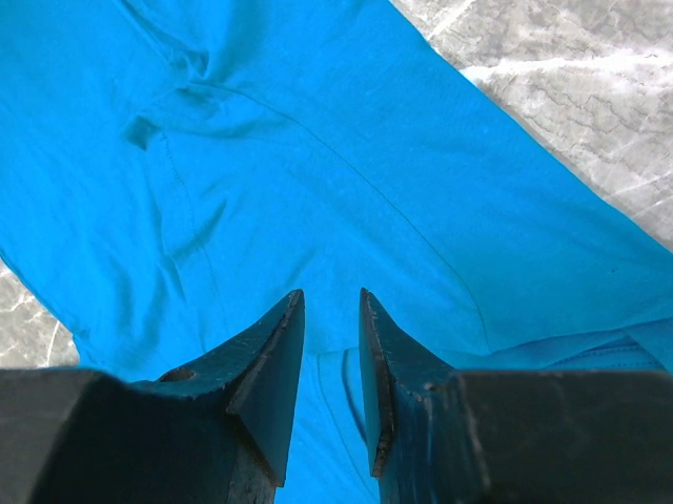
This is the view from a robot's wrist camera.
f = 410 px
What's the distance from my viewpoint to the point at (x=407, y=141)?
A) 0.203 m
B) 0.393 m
A
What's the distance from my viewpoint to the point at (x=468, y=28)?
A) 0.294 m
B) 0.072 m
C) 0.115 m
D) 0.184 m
D
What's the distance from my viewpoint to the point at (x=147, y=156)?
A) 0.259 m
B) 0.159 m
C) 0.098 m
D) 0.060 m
A
